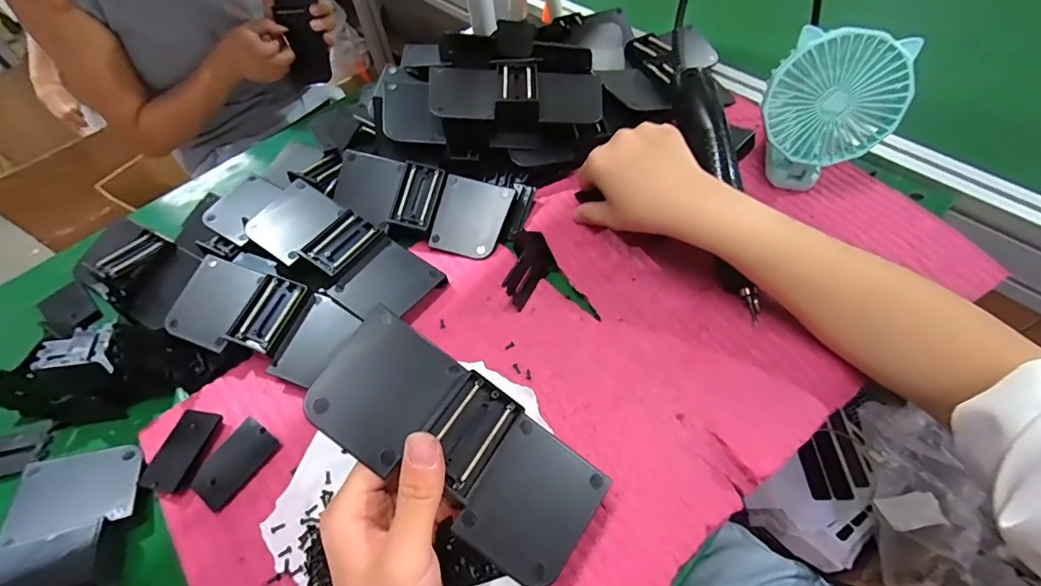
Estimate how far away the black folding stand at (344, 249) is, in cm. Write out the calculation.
Endpoints: (266, 205), (413, 306)
Actual span ~ 15.1 cm
Span in the image = sqrt((413 - 266)**2 + (306 - 205)**2) = 178 px
Focal length ~ 460 px
Depth = focal length * actual span / span in the image = 460 * 15.1 / 178 = 39.0 cm
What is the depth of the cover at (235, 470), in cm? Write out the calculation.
Endpoints: (266, 429), (200, 498)
Actual span ~ 6.7 cm
Span in the image = sqrt((266 - 200)**2 + (498 - 429)**2) = 95 px
Depth = focal length * actual span / span in the image = 460 * 6.7 / 95 = 32.4 cm
